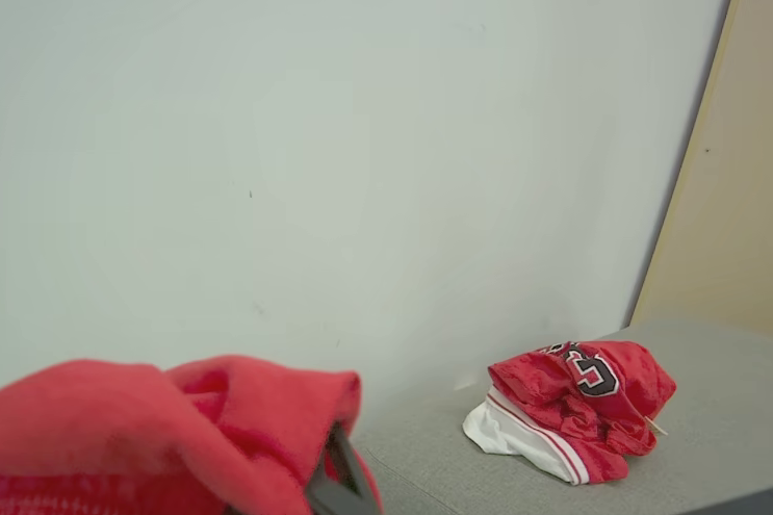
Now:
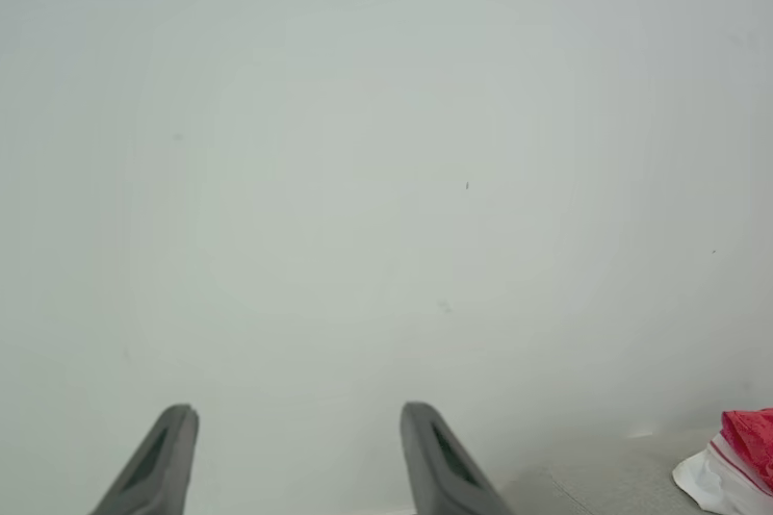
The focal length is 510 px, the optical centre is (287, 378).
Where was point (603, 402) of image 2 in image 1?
[425, 363]
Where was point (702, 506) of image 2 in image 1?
[485, 449]
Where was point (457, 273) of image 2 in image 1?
[261, 275]
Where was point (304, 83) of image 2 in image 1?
[57, 118]
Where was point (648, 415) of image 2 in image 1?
[467, 366]
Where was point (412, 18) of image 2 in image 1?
[156, 43]
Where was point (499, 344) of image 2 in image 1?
[318, 332]
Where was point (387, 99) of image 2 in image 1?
[149, 123]
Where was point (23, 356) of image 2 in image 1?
out of view
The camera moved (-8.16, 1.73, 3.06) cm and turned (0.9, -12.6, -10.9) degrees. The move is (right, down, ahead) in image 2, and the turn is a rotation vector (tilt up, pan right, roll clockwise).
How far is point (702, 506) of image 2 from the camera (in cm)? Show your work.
Match in image 1: (485, 449)
Lens distortion: too large to triangulate
Depth by eye ~ 48.8 cm
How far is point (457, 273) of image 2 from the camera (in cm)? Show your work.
Match in image 1: (261, 275)
Lens distortion: small
Without the rotation = (261, 275) rotated by (-0.9, 12.6, 10.9) degrees = (393, 289)
Disparity in x = 393 - 457 = -64 px
Pixels from centre = 393 - 287 = 106 px
Depth = (focal length * move right - pixels from centre * move ahead) / disparity = (510 * (-8.16) - 106 * 3.06) / (-64) = (-4161.6 - 324.36) / (-64) = -4485.96 / (-64) = 70.1 cm
